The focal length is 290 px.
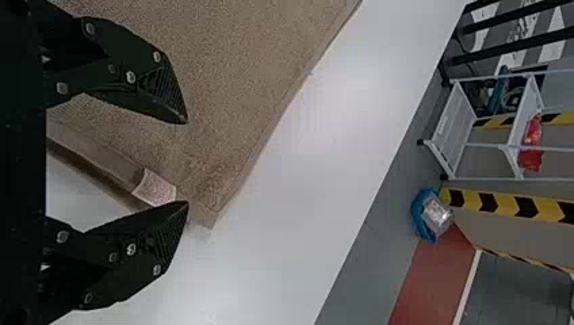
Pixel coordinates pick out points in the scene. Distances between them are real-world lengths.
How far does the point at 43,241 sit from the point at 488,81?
9.545 feet

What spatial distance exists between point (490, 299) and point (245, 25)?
10.978 feet

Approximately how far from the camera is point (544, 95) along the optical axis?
77.09 inches

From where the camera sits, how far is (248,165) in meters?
0.26

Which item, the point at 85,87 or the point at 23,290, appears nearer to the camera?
the point at 23,290

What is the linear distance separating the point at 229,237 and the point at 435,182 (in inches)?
80.21

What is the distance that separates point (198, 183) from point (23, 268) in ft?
0.47

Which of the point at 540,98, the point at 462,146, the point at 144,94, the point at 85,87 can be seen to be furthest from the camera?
the point at 462,146

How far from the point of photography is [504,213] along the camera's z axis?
1728 millimetres

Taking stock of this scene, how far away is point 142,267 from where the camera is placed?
0.453 ft

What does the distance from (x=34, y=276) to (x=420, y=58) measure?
1.498 feet

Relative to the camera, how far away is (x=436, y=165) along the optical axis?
200.8 cm

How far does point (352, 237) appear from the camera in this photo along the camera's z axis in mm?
344

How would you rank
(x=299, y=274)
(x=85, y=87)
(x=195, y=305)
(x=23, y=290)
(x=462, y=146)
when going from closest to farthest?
(x=23, y=290)
(x=85, y=87)
(x=195, y=305)
(x=299, y=274)
(x=462, y=146)

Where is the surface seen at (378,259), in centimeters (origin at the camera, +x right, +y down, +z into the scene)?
(49.4, 55.8, 166.5)

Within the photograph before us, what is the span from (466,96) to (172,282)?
97.20 inches

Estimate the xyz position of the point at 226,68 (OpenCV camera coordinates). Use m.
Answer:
(-0.054, -0.078, 0.246)

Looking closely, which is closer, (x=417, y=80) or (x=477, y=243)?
(x=417, y=80)

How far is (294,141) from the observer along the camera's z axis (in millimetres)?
292

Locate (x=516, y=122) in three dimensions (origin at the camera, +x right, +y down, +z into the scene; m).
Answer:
(1.226, -0.211, 1.585)

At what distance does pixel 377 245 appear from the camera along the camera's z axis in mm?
1656

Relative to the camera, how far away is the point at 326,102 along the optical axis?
0.32 meters

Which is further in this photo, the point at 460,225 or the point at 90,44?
the point at 460,225
